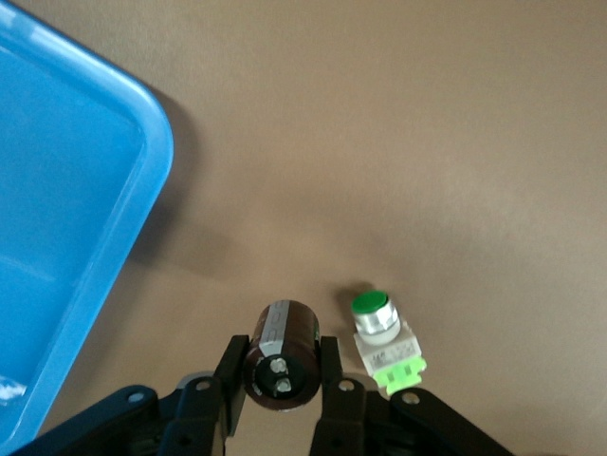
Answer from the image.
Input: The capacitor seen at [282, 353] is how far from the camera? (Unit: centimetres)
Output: 13.7 centimetres, roughly.
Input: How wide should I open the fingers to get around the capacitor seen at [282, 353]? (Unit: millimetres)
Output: It's about 28 millimetres across.
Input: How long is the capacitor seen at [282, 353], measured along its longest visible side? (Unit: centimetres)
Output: 4.8 centimetres.
